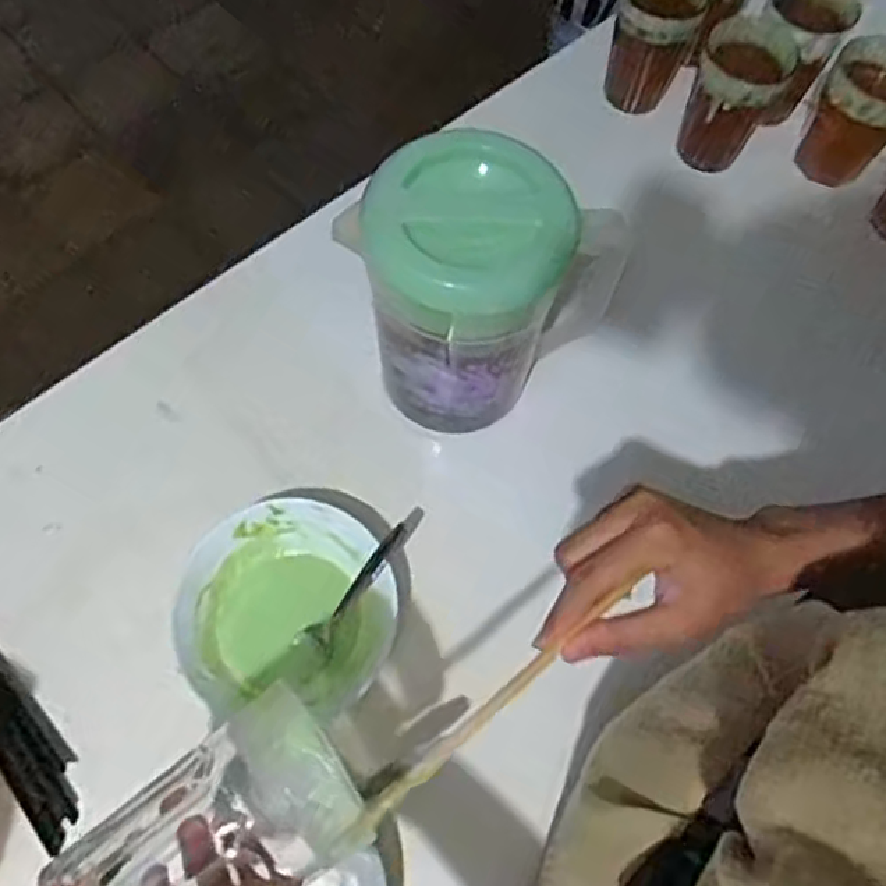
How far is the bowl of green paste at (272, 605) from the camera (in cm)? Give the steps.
Opposite edges: (173, 606), (401, 606)
Actual span ~ 15.8 cm
Apparent span = 401 - 173 = 228 px
Focal length ~ 850 px
Distance = focal length * actual span / apparent span = 850 * 15.8 / 228 = 58.9 cm
